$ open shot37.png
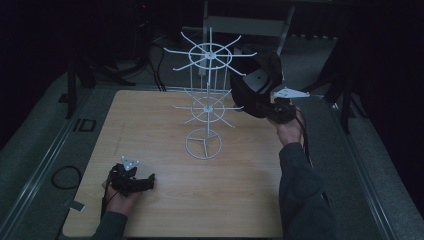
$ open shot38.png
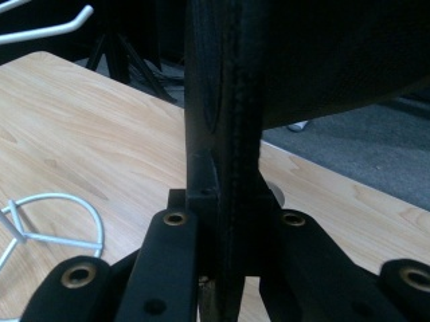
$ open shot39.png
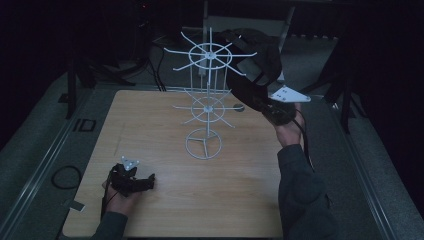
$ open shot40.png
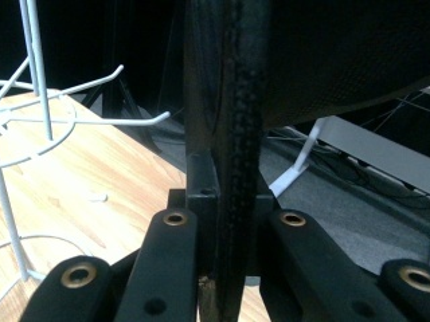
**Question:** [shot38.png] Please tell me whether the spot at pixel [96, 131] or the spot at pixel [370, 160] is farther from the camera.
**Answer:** the spot at pixel [370, 160]

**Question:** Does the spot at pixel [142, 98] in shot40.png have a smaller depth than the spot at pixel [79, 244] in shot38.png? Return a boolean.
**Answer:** false

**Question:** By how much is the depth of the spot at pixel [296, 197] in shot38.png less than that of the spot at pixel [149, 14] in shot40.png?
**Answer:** 102.7 cm

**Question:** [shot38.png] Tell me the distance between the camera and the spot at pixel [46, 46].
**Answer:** 119.4 cm

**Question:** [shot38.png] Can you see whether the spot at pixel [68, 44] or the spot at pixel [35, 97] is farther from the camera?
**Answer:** the spot at pixel [68, 44]

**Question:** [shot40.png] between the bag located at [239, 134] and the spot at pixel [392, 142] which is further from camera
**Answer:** the spot at pixel [392, 142]

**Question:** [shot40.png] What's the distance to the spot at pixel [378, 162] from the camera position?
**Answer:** 155.8 cm

